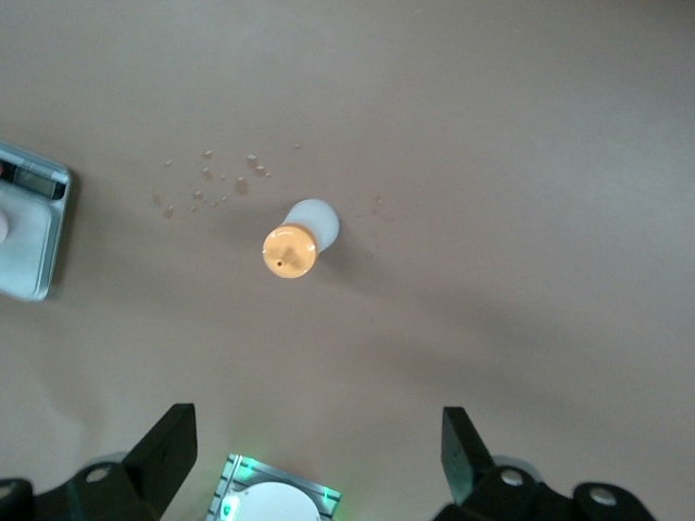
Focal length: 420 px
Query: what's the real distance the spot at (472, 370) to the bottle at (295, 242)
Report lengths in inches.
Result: ~14.0 inches
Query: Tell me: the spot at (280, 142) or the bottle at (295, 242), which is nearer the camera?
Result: the bottle at (295, 242)
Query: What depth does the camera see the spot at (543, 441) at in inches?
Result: ~25.0 inches
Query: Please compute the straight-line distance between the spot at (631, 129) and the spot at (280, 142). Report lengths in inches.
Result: ~17.2 inches
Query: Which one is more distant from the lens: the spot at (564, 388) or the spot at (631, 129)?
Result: the spot at (564, 388)
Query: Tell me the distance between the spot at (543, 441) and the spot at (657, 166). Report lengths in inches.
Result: ~16.5 inches
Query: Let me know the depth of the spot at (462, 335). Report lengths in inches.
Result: ~23.6 inches
